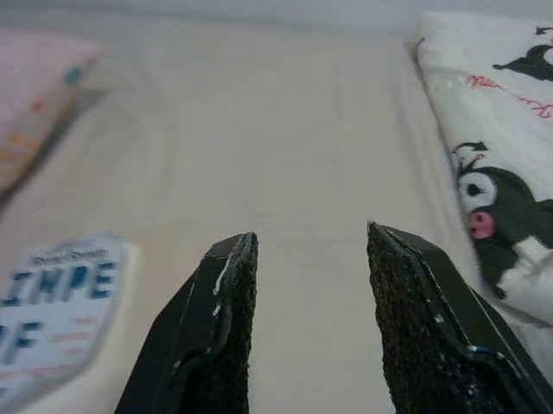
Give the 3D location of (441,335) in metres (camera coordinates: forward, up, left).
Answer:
(0.063, -0.023, -0.029)

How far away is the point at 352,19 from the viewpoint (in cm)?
84.0

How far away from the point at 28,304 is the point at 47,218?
0.127 meters

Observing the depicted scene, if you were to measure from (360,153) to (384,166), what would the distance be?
43 millimetres

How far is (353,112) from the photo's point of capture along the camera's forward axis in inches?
24.80

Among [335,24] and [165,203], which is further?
[335,24]

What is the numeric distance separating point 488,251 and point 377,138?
0.809 ft

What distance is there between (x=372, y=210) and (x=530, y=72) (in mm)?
452

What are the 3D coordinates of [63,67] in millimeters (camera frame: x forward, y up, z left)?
(482, 198, 304)

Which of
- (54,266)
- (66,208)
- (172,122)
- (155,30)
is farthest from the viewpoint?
(155,30)

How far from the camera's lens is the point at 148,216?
46.1cm

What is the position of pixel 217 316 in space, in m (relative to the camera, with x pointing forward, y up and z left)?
(0.067, -0.020, 0.012)

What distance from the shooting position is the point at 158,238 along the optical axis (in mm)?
441

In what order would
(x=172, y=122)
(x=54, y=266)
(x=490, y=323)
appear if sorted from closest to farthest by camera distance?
(x=490, y=323), (x=54, y=266), (x=172, y=122)

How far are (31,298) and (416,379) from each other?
42.4 cm

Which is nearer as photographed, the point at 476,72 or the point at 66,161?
the point at 66,161

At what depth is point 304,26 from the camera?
0.858 meters

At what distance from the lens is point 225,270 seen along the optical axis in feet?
0.256

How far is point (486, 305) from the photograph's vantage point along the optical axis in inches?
2.59

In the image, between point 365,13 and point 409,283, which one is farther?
point 365,13

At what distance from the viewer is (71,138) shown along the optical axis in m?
0.541

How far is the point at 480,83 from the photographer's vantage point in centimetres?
61.0

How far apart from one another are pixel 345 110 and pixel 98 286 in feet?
1.579
